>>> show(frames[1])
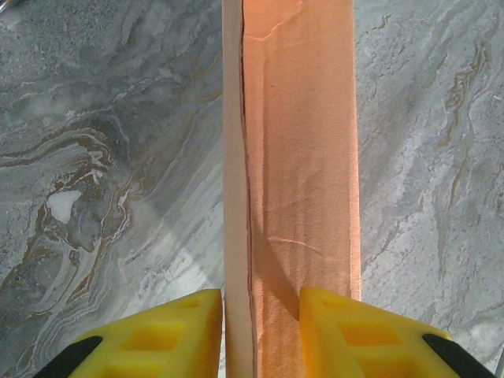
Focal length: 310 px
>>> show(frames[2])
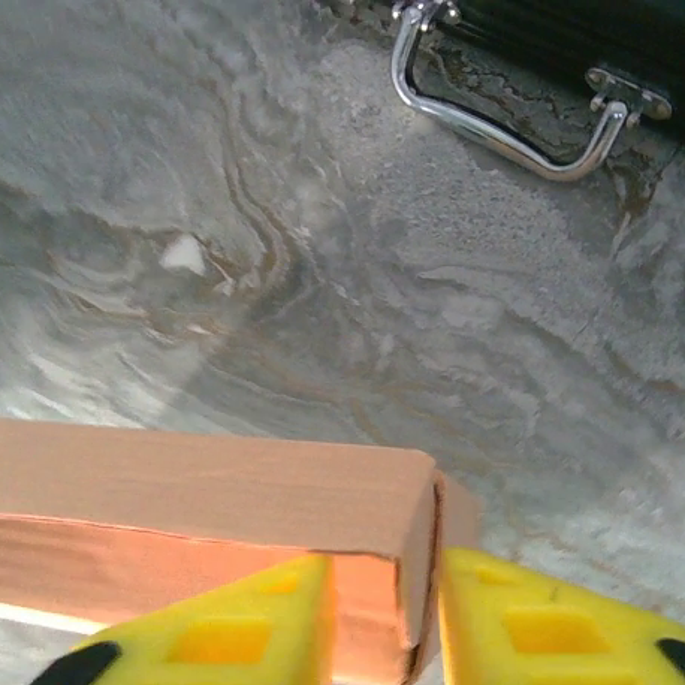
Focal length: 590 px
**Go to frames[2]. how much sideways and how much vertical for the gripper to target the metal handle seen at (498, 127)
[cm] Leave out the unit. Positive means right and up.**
[4.9, 5.6]

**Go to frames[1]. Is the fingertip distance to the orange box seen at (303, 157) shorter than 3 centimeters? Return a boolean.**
false

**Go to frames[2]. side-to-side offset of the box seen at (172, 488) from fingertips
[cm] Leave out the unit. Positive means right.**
-4.4

